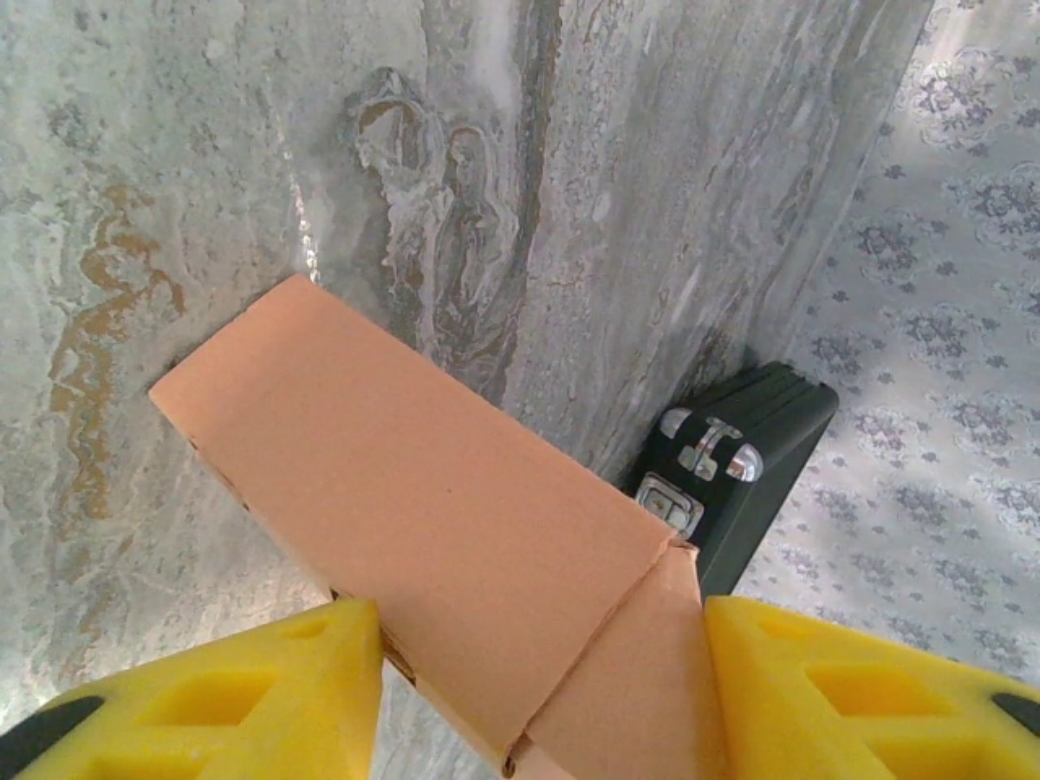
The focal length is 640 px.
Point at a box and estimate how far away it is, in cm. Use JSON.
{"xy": [537, 597], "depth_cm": 9.1}
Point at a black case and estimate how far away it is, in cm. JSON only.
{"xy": [717, 478], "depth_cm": 35.8}
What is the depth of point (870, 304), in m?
0.55
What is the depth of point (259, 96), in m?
0.12
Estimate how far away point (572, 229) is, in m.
0.22
